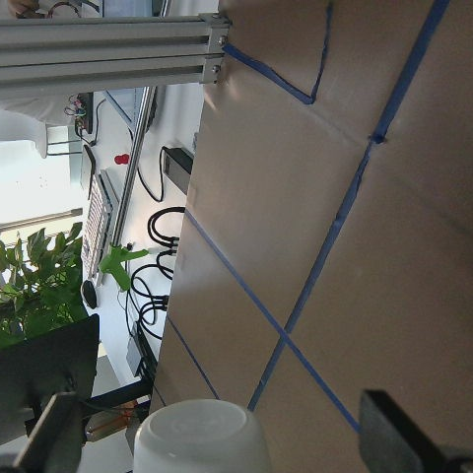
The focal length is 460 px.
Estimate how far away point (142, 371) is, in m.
1.217
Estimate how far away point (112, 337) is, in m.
1.490
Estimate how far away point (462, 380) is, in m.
0.334
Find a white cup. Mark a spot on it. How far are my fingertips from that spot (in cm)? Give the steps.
Where the fingertips would meet: pixel (217, 401), depth ≈ 16.0 cm
White cup: pixel (201, 438), depth ≈ 19.3 cm
Ahead = object depth − fingertip depth = 19.3 − 16.0 = 3.3 cm
Right of the fingertips ≈ -0.4 cm
Down from the fingertips ≈ 2.7 cm
Total distance = √(ahead² + right² + down²) = √(3.3² + (-0.4)² + 2.7²) = 4.3 cm
